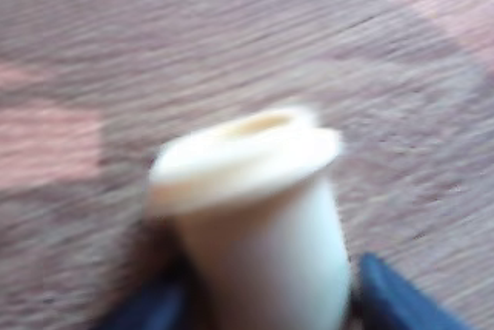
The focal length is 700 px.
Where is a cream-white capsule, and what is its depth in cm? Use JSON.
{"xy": [245, 187], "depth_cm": 11.1}
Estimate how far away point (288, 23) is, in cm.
15.8
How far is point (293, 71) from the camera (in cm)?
15.7
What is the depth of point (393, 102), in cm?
16.1
